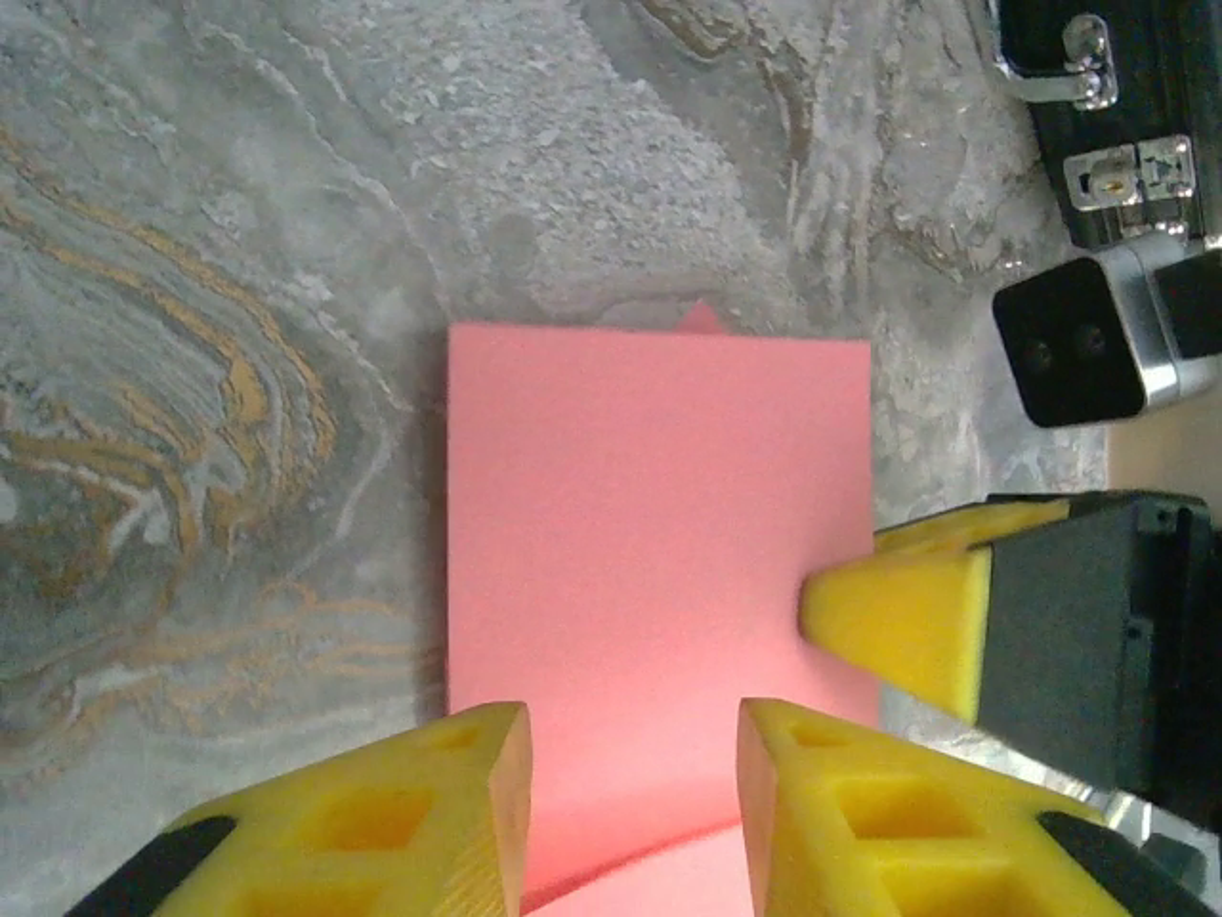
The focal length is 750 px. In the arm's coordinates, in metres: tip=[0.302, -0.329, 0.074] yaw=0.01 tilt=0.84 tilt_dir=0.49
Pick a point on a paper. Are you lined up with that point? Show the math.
Paper: pixel (652, 486)
Spot straight below the gripper: (400, 632)
Offset right in the picture ≈ 0.045 m
Offset up in the picture ≈ 0.025 m
Picture right, in the arm's axes = (cos(yaw), sin(yaw)) = (cos(0.01), sin(0.01)) = (1.000, 0.010)
Picture up, in the arm's axes = (-sin(yaw), cos(yaw)) = (-0.010, 1.000)
Move = offset right × picture right + offset up × picture up = 0.045 × (1.000, 0.010) + 0.025 × (-0.010, 1.000) = (0.045, 0.025) m
Target = tip + move = (0.302, -0.329) + (0.045, 0.025) = (0.347, -0.304) m
Length of the move = √(0.045² + 0.025²) = 0.051 m
Lined up (within 0.02 m)? 0.051 ≥ 0.02, so no
